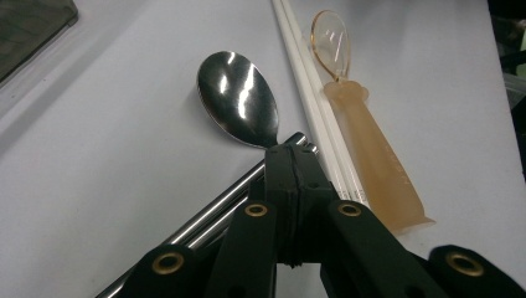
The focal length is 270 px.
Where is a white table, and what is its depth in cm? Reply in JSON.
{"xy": [93, 162], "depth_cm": 12.1}
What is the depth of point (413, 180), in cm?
12.8
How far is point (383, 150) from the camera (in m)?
0.117
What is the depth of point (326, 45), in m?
0.172
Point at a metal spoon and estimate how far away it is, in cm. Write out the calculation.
Pixel: (240, 98)
Endpoints: (214, 53), (262, 147)
Size in the image = √((262 - 214)² + (147 - 53)²) = 106 px
Physical size ≈ 5.2 cm
Distance from the camera = focal length × physical size / size in the image = 270 × 5.2 / 106 = 13.2 cm
